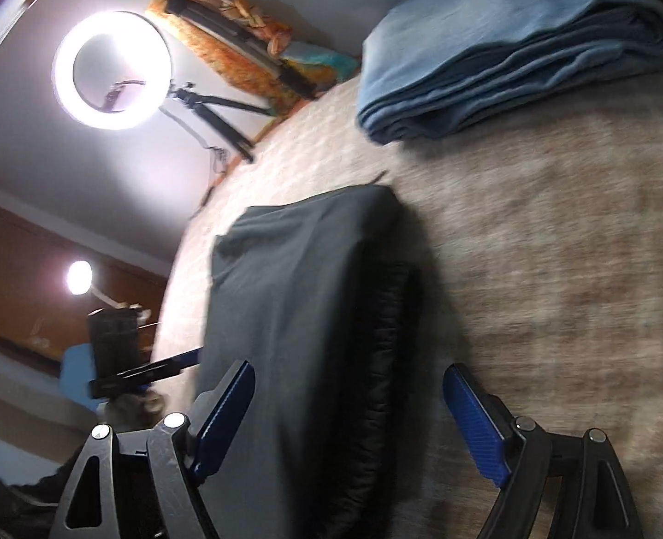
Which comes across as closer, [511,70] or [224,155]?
[511,70]

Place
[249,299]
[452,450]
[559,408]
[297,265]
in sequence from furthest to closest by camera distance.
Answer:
[249,299] → [297,265] → [452,450] → [559,408]

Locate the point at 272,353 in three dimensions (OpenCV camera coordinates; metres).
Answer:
(-0.030, 0.042, 0.138)

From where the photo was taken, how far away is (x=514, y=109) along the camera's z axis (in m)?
0.12

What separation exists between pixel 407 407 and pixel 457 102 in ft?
0.56

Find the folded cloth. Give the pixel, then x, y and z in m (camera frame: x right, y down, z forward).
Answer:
(503,62), at (0.093, -0.117, 0.105)

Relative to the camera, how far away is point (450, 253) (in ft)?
0.43

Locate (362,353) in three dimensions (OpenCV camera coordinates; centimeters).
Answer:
(1.3, 3.7, 12.2)

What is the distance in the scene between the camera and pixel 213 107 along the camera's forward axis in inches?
17.41

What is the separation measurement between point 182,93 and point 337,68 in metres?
0.28

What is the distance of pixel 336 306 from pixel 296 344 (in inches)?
1.03

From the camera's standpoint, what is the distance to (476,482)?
79 millimetres

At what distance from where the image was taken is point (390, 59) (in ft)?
0.57

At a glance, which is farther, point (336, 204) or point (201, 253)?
point (201, 253)

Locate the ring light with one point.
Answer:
(111,70)

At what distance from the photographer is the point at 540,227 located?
0.10m

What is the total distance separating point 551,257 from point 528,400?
5.8cm

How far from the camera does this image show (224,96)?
436 millimetres

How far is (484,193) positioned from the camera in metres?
0.13

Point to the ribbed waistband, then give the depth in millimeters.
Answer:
(383, 381), 114 millimeters
